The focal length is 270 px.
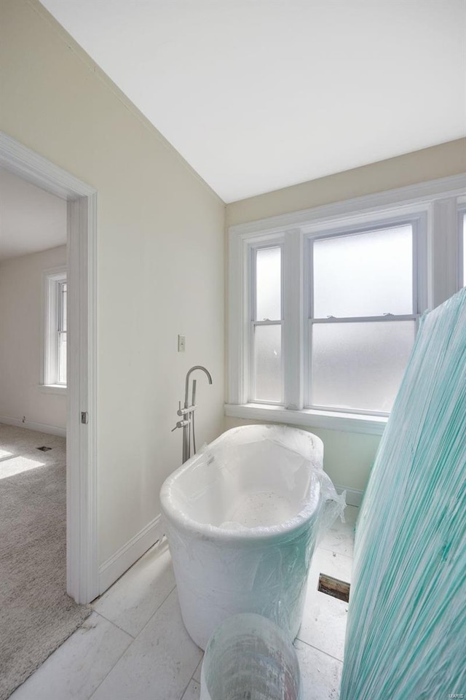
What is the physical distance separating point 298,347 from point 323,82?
1.62 metres

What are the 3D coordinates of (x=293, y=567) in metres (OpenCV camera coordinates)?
(0.23, 0.83, 1.01)

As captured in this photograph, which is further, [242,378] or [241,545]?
[242,378]

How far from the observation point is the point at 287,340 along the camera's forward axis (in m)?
2.28

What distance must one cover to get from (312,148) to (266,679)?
269cm

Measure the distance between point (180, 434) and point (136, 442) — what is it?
0.44m

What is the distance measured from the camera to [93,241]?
1.26 m

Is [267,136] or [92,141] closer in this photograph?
[92,141]

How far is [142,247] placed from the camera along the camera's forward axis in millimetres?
1567

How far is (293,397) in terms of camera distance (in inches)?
88.4

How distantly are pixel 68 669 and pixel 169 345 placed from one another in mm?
1480

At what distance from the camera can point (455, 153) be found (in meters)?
1.76

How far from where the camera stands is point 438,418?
75 cm

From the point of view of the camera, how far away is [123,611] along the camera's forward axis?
1.23 metres

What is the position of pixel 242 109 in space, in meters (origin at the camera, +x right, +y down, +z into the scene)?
(0.05, -1.39, 1.53)

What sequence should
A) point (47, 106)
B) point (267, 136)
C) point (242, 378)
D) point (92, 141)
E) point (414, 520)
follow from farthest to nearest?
point (242, 378)
point (267, 136)
point (92, 141)
point (47, 106)
point (414, 520)

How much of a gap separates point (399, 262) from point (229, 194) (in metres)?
1.53

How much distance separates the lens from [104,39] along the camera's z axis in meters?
1.18

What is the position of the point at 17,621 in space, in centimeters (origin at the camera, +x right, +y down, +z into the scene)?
(-95, 120, 118)

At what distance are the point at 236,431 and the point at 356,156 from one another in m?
2.19

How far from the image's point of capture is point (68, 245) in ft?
4.16

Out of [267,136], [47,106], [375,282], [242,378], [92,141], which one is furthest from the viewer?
[242,378]

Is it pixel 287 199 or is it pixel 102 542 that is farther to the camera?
pixel 287 199
